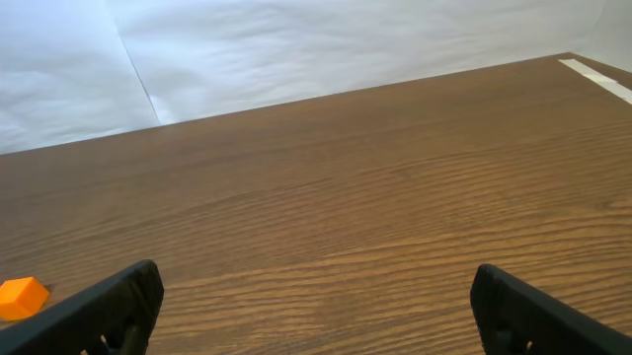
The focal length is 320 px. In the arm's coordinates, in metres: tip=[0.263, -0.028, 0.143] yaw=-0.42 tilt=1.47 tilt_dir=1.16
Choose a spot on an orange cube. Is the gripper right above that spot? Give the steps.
Orange cube: at (21, 295)
Where the gripper would land: below the image
Gap right in the image ≈ -0.288 m
Gap up in the image ≈ 0.112 m
Image right, in the arm's axes = (cos(yaw), sin(yaw)) = (cos(-0.42), sin(-0.42)) = (0.913, -0.408)
Image up, in the arm's axes = (-sin(yaw), cos(yaw)) = (0.408, 0.913)
Move = gap right × image right + gap up × image up = -0.288 × (0.913, -0.408) + 0.112 × (0.408, 0.913) = (-0.217, 0.220) m
New position = tip + move = (0.263, -0.028) + (-0.217, 0.220) = (0.046, 0.192) m
Length of the move = √((-0.217)² + 0.220²) = 0.309 m
Lined up (within 0.02 m)? 0.309 ≥ 0.02, so no
